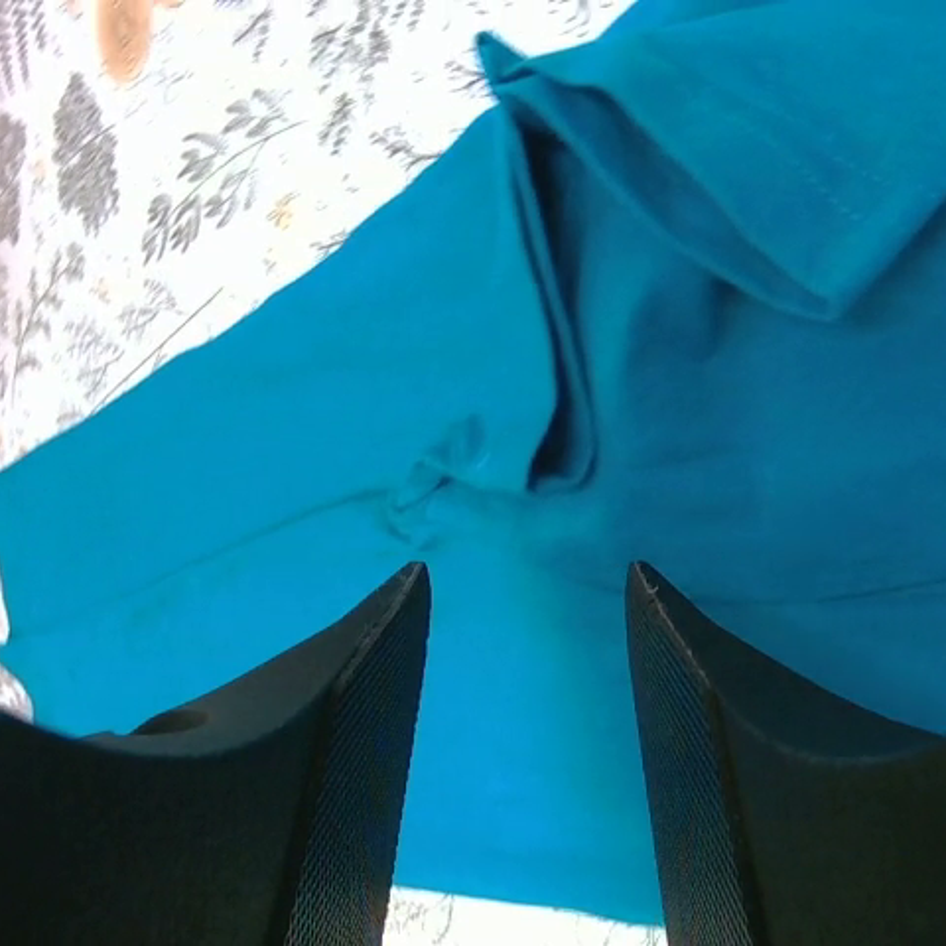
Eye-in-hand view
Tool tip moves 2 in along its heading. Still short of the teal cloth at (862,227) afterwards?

No

